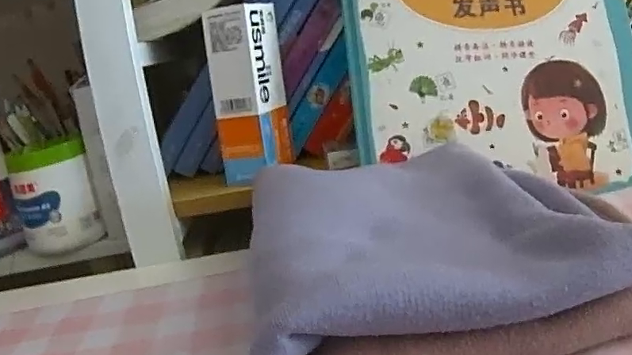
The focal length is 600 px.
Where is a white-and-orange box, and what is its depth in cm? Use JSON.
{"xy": [244, 57], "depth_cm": 43.6}
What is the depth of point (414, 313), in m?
0.229
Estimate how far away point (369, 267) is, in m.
0.246
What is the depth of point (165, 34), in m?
0.440
